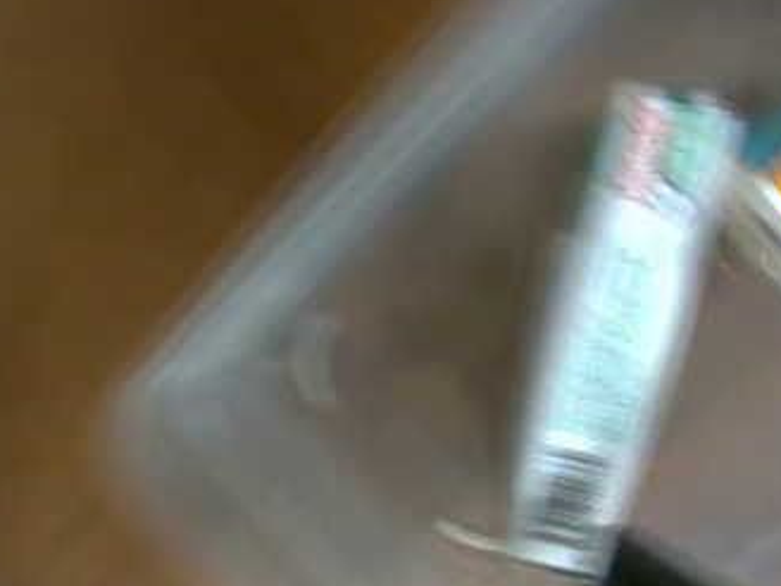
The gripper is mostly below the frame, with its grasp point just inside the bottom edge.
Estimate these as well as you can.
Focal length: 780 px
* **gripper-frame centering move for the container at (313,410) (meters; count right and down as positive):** (0.01, 0.08)
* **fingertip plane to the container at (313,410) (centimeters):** 15
